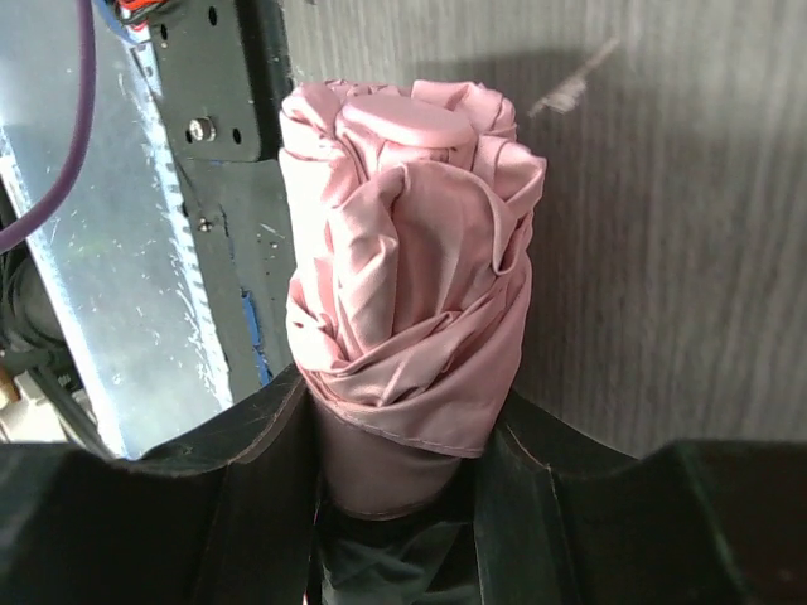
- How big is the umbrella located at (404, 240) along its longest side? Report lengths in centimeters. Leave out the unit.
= 8.8
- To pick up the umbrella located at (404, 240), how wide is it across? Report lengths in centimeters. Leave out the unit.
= 4.6
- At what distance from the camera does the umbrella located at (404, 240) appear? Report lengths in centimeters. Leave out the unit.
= 8.1
